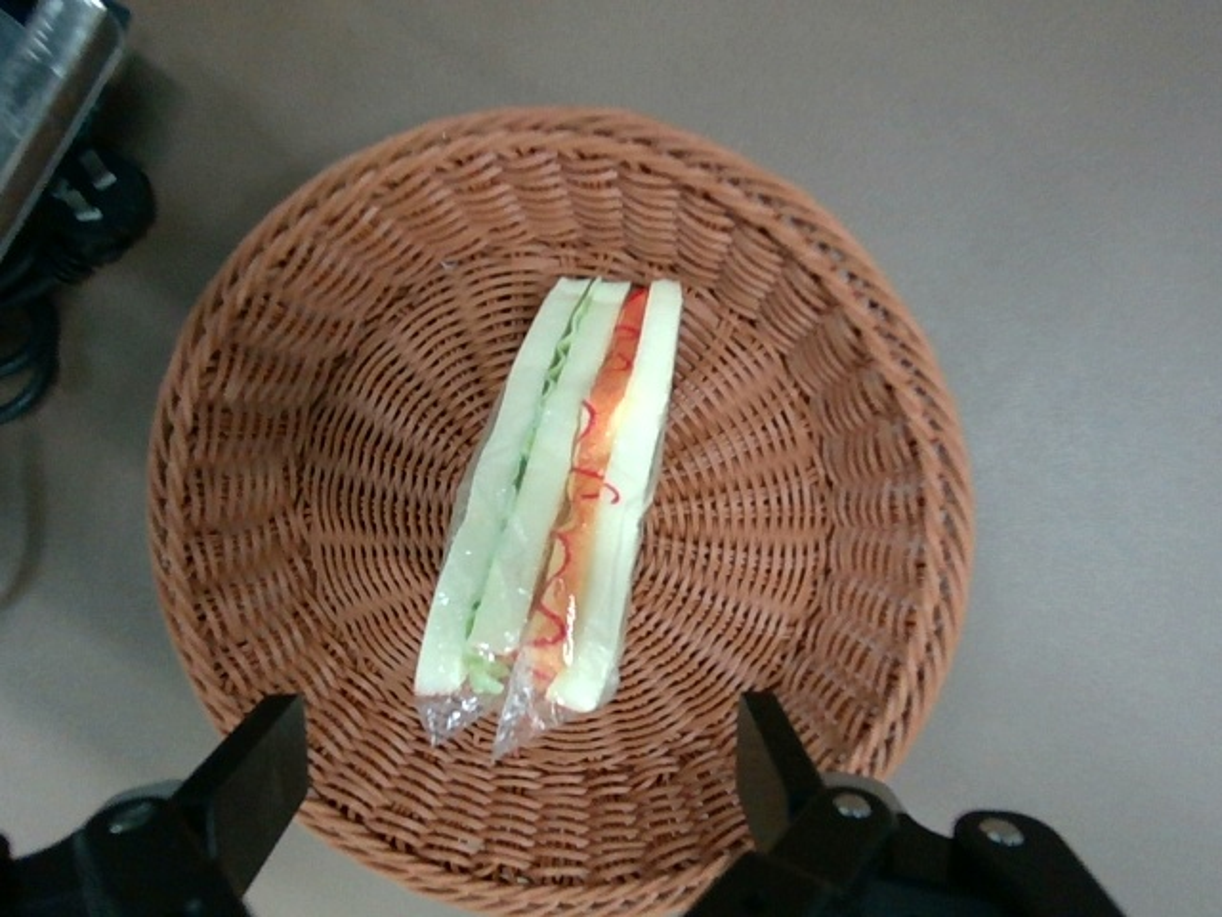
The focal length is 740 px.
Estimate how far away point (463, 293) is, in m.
0.29
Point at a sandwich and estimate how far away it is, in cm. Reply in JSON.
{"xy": [560, 509], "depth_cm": 21.1}
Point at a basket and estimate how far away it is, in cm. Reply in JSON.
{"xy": [344, 308], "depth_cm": 28.2}
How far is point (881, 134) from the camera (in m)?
0.28
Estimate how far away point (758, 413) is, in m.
0.28
